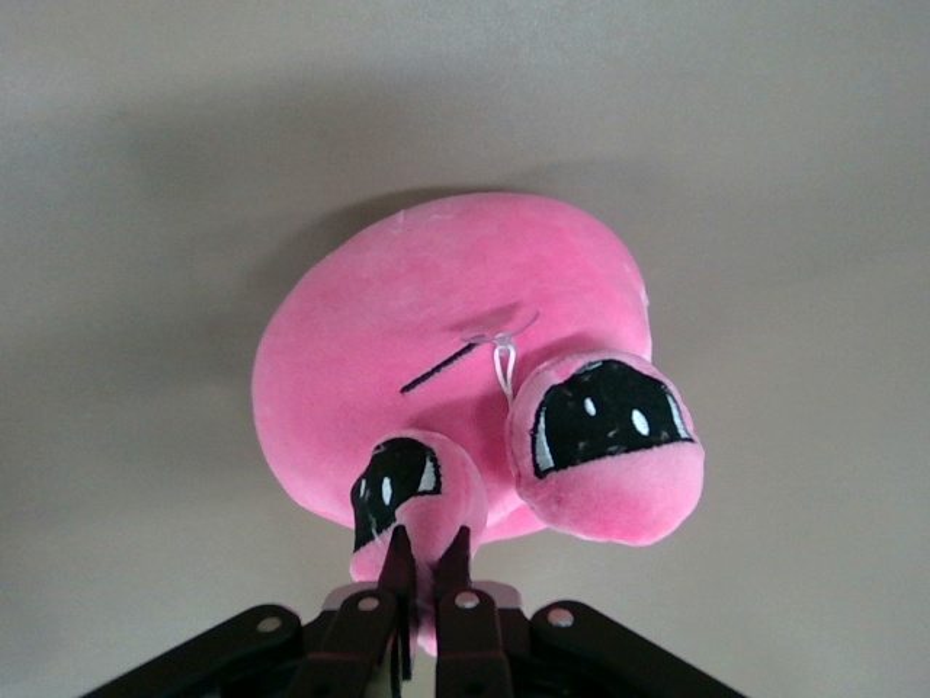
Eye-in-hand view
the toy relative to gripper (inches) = 0.3 to the right / 1.8 up / 2.0 forward
